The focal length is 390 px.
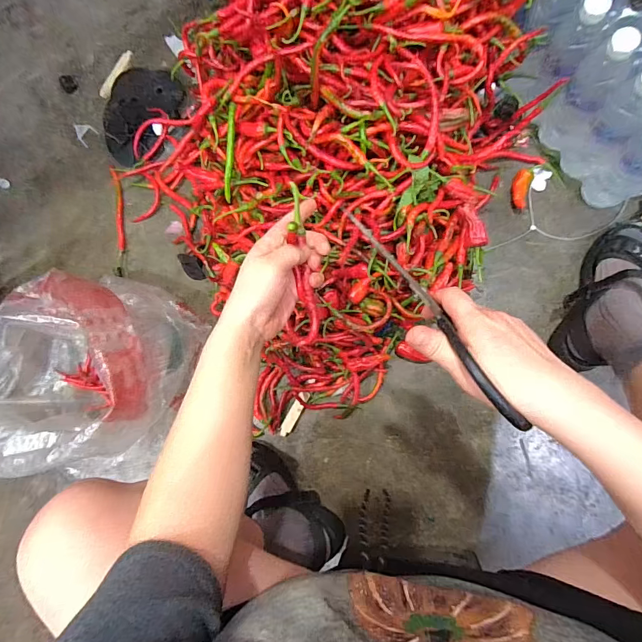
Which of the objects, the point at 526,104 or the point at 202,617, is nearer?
the point at 202,617

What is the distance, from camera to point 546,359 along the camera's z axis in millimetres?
287

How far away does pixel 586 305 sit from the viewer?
58.0 cm

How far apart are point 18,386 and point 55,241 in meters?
0.316

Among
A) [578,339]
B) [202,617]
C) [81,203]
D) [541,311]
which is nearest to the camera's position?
[202,617]

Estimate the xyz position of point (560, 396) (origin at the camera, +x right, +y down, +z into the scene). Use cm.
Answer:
(16.6, 5.3, 27.2)

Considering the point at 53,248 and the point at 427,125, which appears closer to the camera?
the point at 427,125

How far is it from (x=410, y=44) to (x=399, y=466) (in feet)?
2.133

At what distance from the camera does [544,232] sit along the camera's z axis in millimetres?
679

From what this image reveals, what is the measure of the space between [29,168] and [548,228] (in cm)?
108.0

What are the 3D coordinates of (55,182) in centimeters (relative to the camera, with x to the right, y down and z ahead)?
(-58.1, -30.4, 86.0)

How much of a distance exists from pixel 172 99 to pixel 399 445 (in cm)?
82.6

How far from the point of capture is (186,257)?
0.765 m

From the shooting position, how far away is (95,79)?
884 millimetres

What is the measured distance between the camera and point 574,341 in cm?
60.3

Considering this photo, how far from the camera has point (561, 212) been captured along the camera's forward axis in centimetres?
67.6

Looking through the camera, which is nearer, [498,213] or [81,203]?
[498,213]

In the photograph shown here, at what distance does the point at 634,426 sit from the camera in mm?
255

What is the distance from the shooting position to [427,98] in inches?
21.41

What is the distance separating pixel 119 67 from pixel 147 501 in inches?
36.83

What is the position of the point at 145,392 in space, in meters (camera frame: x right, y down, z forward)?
(-0.270, 0.110, 0.604)

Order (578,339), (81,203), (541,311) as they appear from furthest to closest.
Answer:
(81,203)
(541,311)
(578,339)

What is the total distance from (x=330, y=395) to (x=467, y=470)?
0.265m
